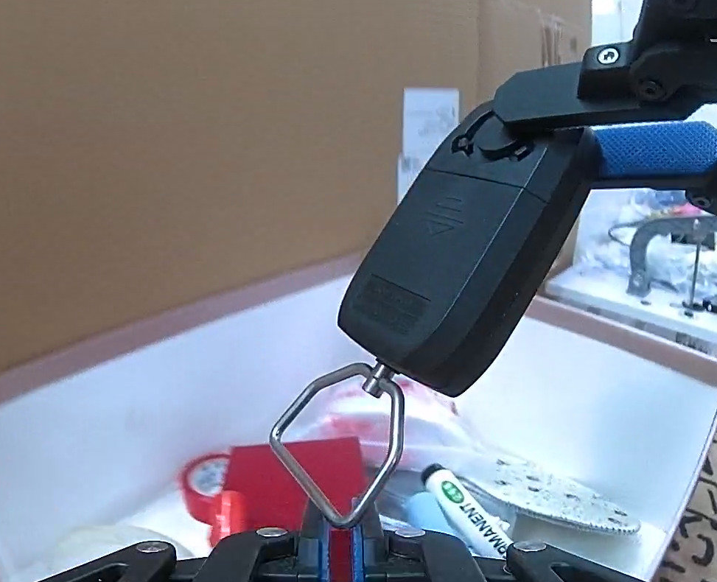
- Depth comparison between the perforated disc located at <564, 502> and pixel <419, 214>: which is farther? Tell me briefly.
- The perforated disc located at <564, 502>.
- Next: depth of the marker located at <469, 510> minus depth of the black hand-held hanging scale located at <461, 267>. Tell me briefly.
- Depth difference is 10.6 cm.
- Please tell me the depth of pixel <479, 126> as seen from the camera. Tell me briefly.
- Close to 15.5 cm.
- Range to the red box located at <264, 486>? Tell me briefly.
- 23.9 cm.
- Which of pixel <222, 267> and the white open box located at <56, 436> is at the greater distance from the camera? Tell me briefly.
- Farther: pixel <222, 267>
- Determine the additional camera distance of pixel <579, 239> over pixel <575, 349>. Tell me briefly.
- Looks like 46.9 cm.
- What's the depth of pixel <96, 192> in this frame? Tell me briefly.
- That's 24.9 cm.
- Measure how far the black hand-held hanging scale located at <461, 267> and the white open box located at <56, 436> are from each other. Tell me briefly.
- Around 23.1 cm.
